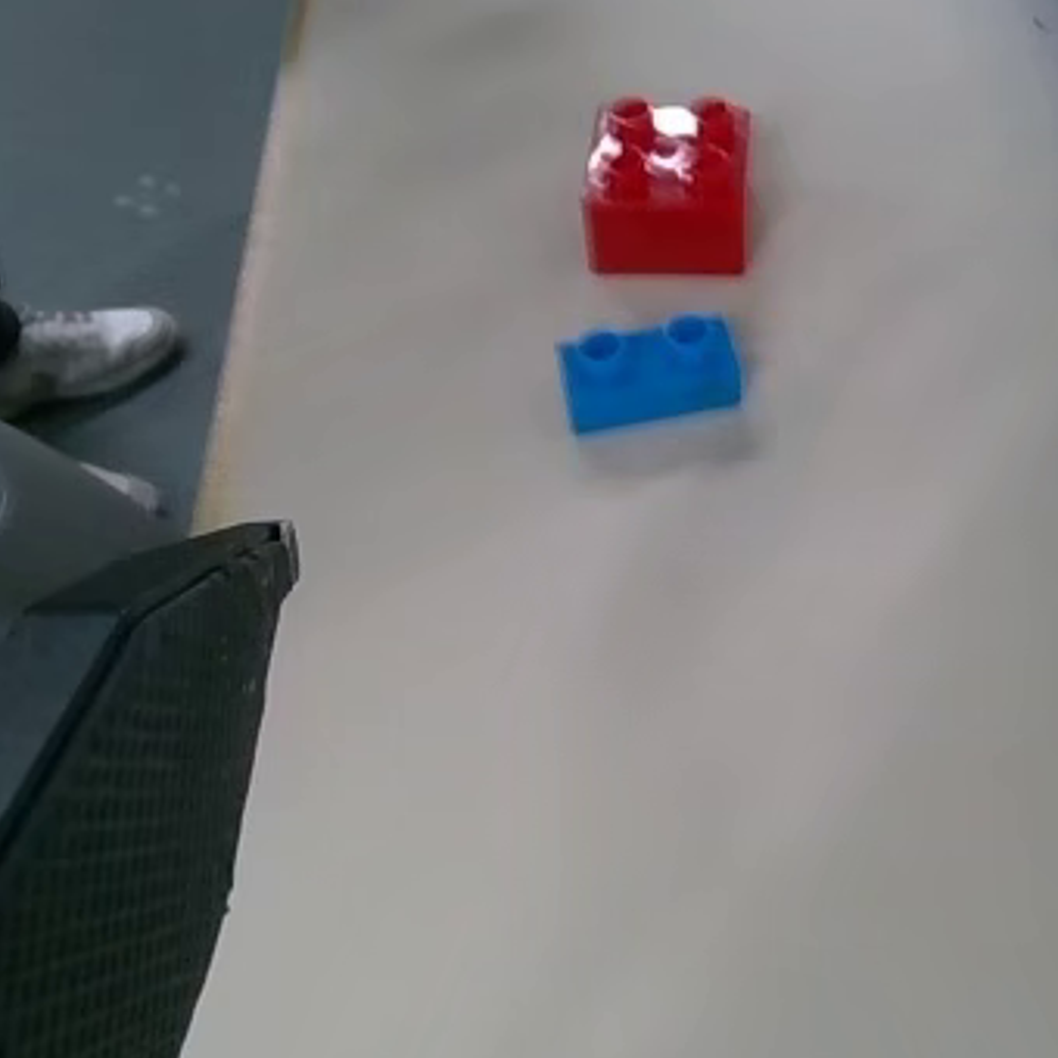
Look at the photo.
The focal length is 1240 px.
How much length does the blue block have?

1.2 inches

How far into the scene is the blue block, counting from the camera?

8.7 inches

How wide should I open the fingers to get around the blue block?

0.7 inches

